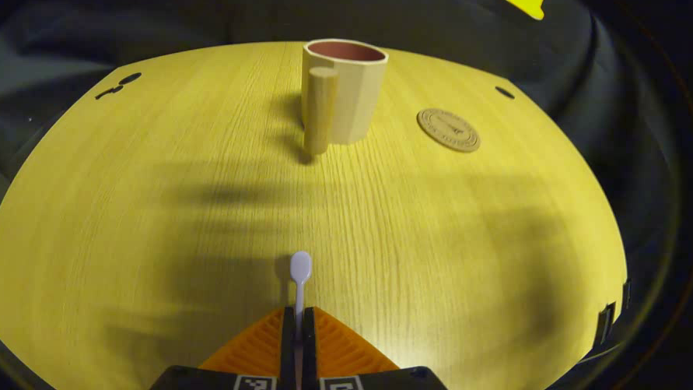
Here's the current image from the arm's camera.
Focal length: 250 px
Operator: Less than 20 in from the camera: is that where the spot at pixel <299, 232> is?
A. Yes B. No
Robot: A.
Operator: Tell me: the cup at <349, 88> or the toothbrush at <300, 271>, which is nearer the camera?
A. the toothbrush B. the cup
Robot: A.
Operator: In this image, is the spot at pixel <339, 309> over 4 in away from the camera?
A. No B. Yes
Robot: B.
